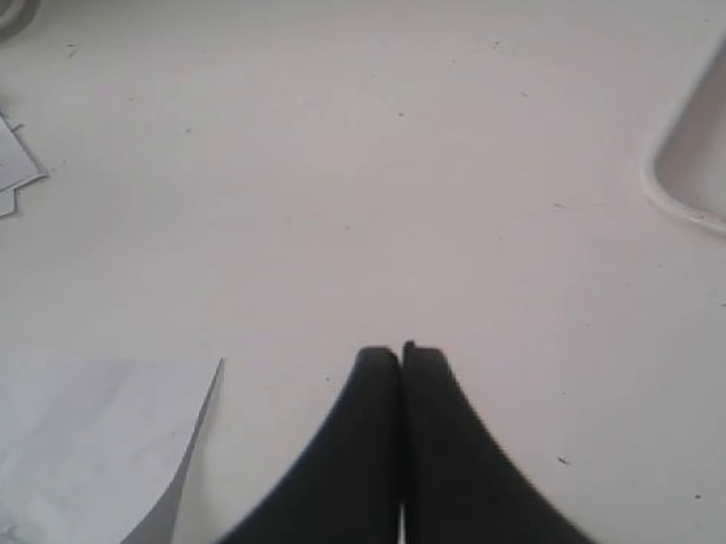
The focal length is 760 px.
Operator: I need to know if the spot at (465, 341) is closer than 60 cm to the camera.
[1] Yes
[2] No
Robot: 1
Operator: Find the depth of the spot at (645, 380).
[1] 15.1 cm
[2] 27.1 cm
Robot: 2
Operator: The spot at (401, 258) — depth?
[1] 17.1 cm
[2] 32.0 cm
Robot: 2
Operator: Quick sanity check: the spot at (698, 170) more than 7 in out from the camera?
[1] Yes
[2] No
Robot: 1
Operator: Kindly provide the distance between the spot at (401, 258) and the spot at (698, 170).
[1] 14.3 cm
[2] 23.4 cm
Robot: 1
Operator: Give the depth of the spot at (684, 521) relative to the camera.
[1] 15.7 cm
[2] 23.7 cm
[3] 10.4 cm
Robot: 2
